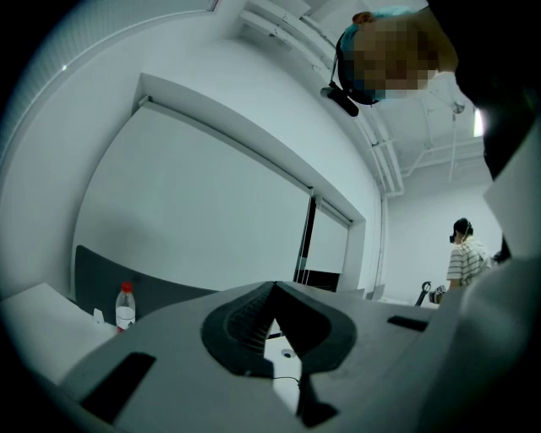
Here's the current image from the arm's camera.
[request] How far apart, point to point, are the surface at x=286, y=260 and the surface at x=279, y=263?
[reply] approx. 0.063 m
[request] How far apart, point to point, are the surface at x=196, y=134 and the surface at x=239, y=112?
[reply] approx. 0.254 m
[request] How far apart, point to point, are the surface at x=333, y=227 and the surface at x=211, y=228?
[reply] approx. 1.100 m
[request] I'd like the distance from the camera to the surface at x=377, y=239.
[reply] approx. 1.600 m
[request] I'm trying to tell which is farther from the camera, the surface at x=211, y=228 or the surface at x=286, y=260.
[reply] the surface at x=286, y=260
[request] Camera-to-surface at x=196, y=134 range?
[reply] approx. 0.550 m
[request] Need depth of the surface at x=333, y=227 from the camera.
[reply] approx. 1.187 m
